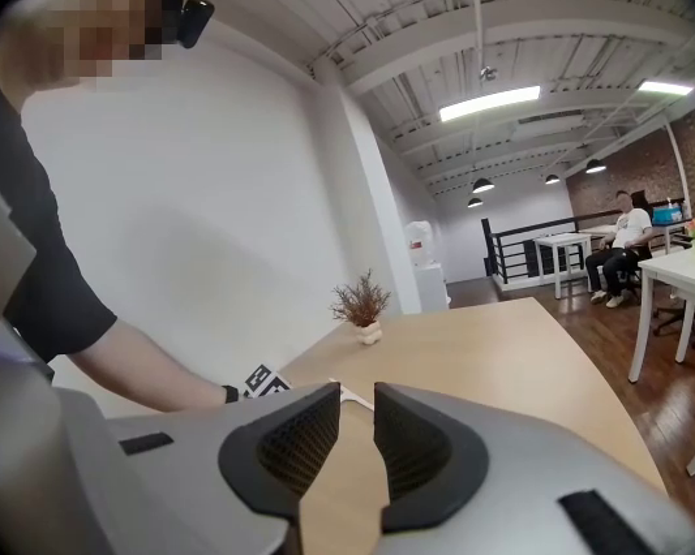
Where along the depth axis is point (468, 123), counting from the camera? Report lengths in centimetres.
It's about 227.1 cm away.
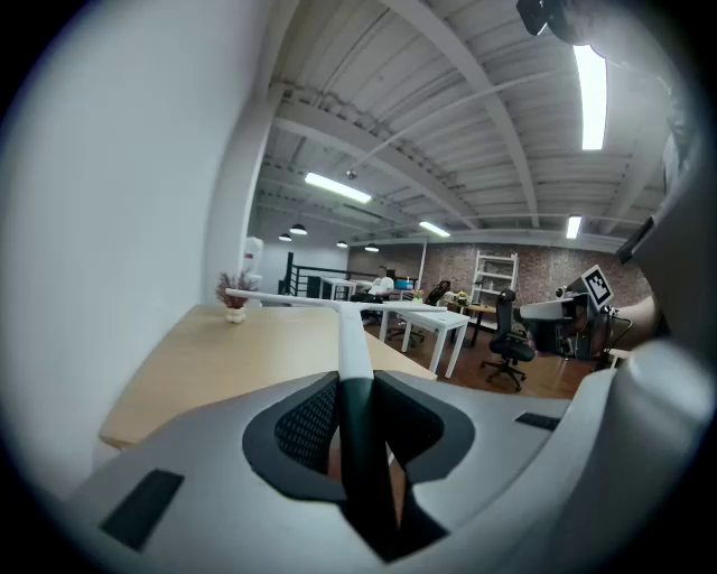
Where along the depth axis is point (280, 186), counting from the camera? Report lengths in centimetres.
It's about 374.1 cm away.
